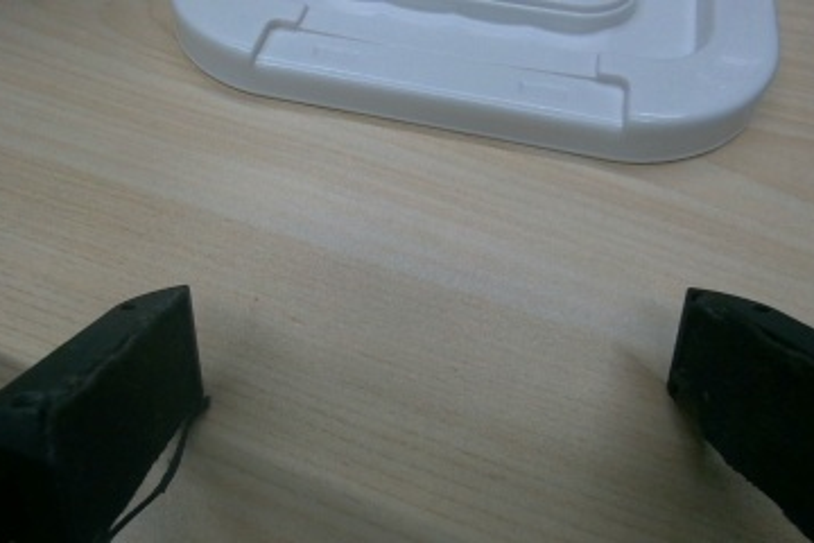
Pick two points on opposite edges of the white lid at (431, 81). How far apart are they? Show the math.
True size ≈ 13.8 cm
Endpoints: (224, 81), (767, 81)
Size in the image = 767 - 224 = 543 px
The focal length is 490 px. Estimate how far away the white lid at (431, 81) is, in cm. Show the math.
Depth = focal length × true size / size in the image = 490 × 13.8 / 543 = 12.5 cm
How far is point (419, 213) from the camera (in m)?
0.117
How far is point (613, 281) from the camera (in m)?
0.108
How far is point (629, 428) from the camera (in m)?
0.094
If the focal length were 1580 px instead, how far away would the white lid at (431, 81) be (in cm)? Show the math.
Depth = focal length × true size / size in the image = 1580 × 13.8 / 543 = 40.2 cm
